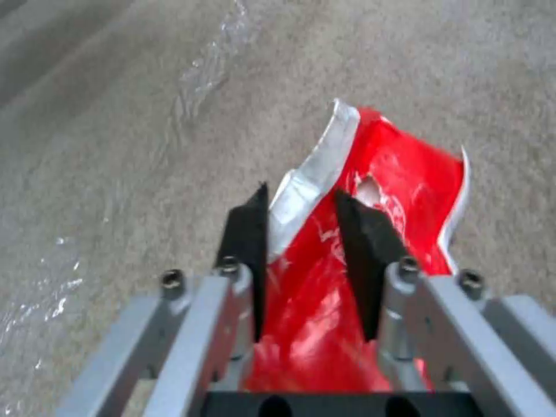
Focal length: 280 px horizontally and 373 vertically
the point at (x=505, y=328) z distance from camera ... 6.7cm.
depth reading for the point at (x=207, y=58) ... 28.3cm.
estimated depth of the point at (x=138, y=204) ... 19.8cm.
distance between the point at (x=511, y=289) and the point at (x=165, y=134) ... 24.5cm.
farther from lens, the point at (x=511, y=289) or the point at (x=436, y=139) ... The point at (x=436, y=139).
